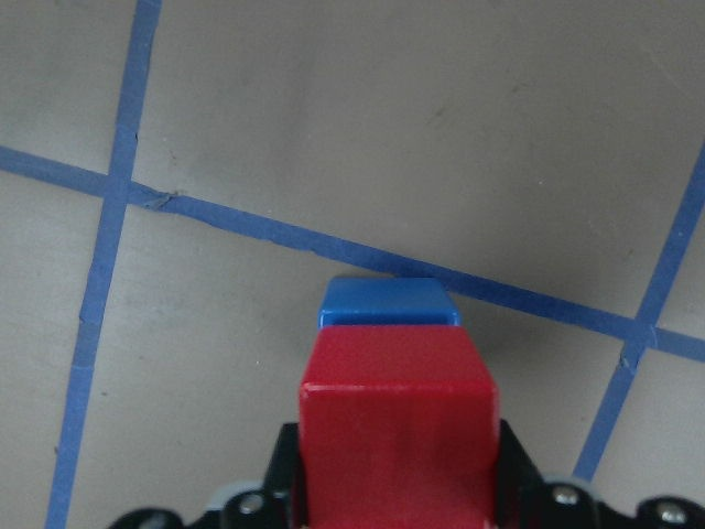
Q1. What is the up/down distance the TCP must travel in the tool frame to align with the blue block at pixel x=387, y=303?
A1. up 40 mm

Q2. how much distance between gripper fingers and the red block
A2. 33 mm

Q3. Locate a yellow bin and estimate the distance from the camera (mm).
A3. no yellow bin in view

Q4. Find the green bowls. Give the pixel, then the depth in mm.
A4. green bowls not visible

